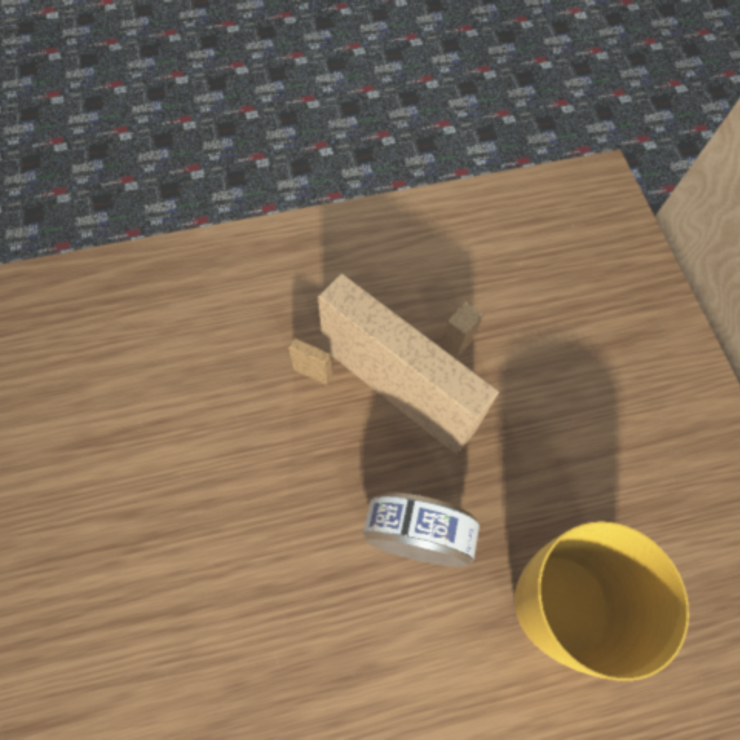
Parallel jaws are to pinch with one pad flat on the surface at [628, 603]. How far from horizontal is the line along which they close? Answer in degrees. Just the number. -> 8
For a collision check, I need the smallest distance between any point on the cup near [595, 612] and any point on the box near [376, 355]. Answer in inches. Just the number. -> 4
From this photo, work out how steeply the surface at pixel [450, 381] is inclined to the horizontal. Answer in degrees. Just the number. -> 0
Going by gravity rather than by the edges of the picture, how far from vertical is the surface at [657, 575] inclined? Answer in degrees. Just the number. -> 2
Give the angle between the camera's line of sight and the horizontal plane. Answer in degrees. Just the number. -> 67
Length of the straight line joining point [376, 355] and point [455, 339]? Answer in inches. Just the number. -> 4
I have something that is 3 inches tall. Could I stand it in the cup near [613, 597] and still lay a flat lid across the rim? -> Yep.
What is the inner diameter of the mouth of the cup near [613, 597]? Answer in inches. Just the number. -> 4
